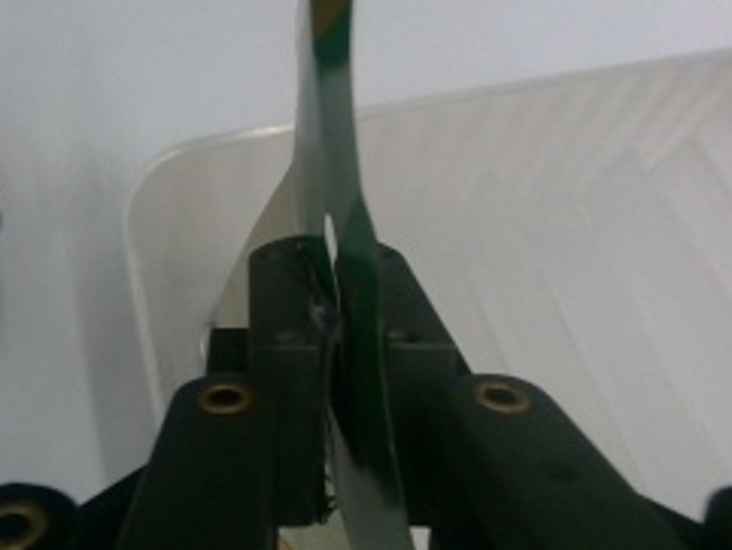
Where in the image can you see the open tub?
(590, 332)

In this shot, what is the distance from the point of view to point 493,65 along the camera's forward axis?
0.335 meters

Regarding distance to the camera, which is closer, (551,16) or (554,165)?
(554,165)

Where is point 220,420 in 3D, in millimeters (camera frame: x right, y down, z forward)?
(-15, 15, 67)

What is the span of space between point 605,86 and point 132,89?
0.197 m

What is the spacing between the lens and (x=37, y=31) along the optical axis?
294 millimetres

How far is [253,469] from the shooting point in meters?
0.060

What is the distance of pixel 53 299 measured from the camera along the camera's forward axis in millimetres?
240

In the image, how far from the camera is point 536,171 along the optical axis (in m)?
0.243

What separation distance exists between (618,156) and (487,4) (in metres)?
0.146

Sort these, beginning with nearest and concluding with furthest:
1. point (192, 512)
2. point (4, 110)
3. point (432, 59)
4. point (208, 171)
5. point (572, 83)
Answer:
1. point (192, 512)
2. point (208, 171)
3. point (572, 83)
4. point (4, 110)
5. point (432, 59)

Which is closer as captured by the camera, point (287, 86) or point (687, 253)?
point (687, 253)

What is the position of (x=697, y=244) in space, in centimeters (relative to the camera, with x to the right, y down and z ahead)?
(11.5, -1.1, 25.2)

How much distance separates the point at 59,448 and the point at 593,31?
32.1 cm

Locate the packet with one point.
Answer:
[335,120]

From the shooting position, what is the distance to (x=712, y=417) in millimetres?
242

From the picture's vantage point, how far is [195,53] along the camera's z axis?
1.001 ft

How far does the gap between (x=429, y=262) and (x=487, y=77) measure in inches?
4.82

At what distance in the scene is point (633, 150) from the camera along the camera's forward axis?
0.814 feet
